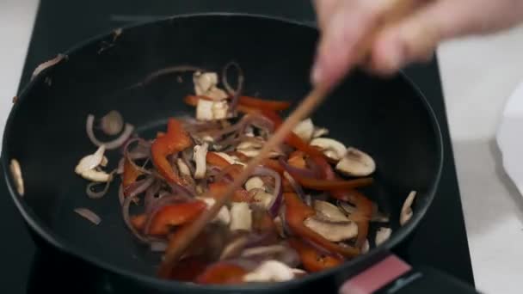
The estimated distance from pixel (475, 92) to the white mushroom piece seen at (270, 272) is 28.2 centimetres.
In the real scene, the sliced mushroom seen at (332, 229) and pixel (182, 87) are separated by 17.9 centimetres, point to point.
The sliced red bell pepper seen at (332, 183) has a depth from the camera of 66.8 centimetres.
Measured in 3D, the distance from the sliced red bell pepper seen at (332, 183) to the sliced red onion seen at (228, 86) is 12.4 centimetres.
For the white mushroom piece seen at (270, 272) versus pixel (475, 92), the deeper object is pixel (475, 92).
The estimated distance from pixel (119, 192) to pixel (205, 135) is 7.7 centimetres.
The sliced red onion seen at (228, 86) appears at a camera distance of 74.3 centimetres.
